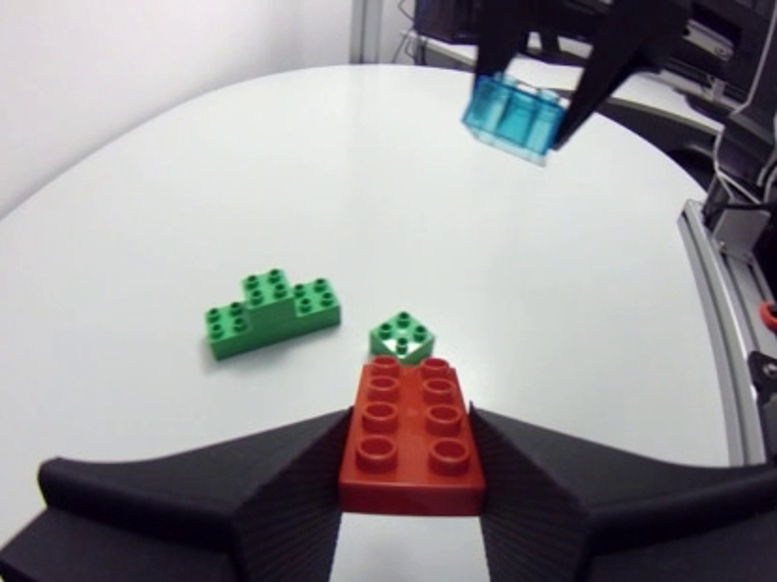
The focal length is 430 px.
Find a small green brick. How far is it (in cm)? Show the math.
Pixel: (400, 338)
Edge pixels: (375, 329), (433, 346)
Apparent span = sqrt((433 - 375)^2 + (346 - 329)^2) = 60 px
Actual span: about 3.9 cm
Depth = focal length * actual span / apparent span = 430 * 3.9 / 60 = 27.9 cm
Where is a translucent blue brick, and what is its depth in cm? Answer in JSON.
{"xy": [513, 113], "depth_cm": 13.2}
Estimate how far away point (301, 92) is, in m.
0.71
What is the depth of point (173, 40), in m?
0.60
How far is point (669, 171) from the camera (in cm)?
60.8
